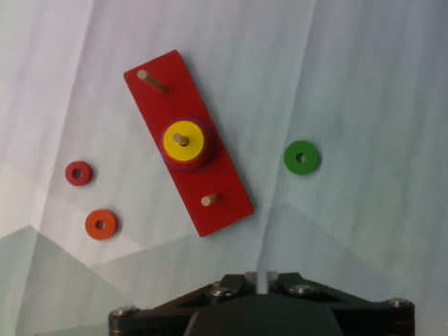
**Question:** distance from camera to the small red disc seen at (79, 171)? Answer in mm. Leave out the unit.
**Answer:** 423

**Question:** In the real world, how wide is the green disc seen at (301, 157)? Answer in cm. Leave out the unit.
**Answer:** 3.3

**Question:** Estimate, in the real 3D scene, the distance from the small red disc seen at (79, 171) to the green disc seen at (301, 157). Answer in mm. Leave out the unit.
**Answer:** 220

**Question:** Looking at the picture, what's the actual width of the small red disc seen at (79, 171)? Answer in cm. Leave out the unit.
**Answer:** 2.5

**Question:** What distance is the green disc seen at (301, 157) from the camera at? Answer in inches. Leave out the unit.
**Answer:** 16.6

